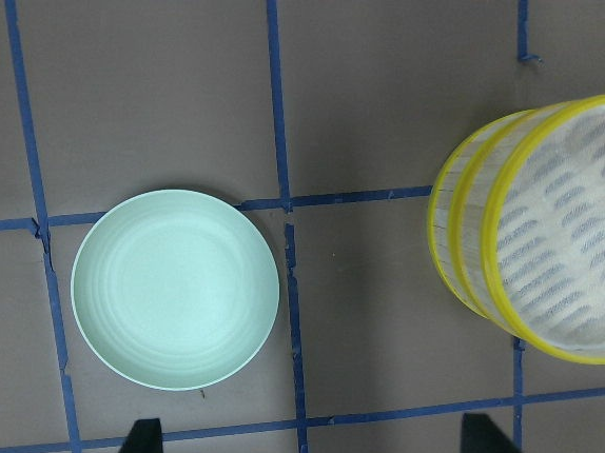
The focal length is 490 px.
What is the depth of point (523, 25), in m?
0.48
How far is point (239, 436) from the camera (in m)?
0.53
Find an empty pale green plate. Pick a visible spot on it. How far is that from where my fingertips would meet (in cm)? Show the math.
Where the fingertips would meet: pixel (308, 429), depth: about 16.0 cm
Empty pale green plate: pixel (175, 288), depth: about 49.4 cm
Forward = object depth - fingertip depth = 49.4 - 16.0 = 33.4 cm
Right of the fingertips: about -11.0 cm
Down from the fingertips: about -2.2 cm
Straight-line distance = sqrt(forward^2 + right^2 + down^2) = sqrt(33.4^2 + (-11.0)^2 + (-2.2)^2) = 35.2 cm
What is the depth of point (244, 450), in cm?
53.0
